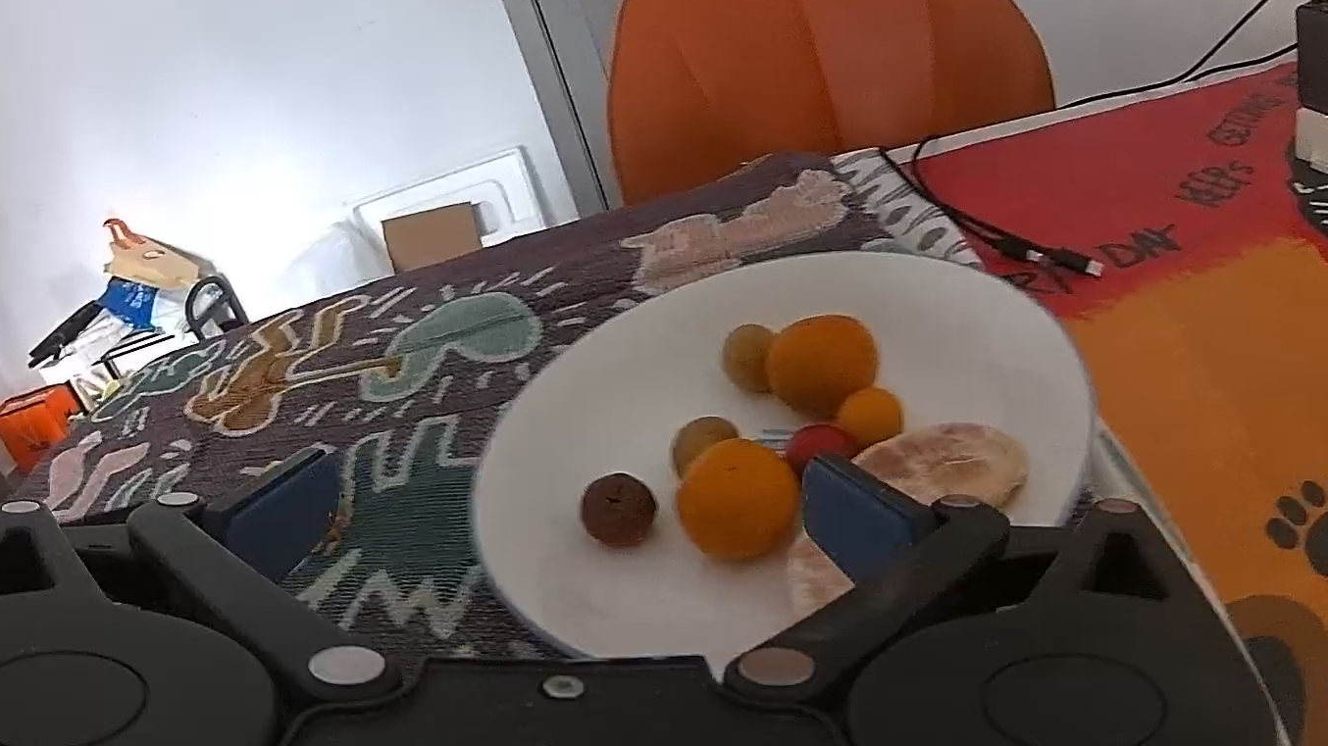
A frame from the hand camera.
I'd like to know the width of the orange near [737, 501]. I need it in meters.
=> 0.037 m
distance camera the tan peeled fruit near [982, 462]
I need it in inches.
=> 7.4 in
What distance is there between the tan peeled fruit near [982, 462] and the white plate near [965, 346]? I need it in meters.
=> 0.059 m
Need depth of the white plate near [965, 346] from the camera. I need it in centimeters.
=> 23.5 cm
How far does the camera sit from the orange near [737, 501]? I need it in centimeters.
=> 20.6 cm
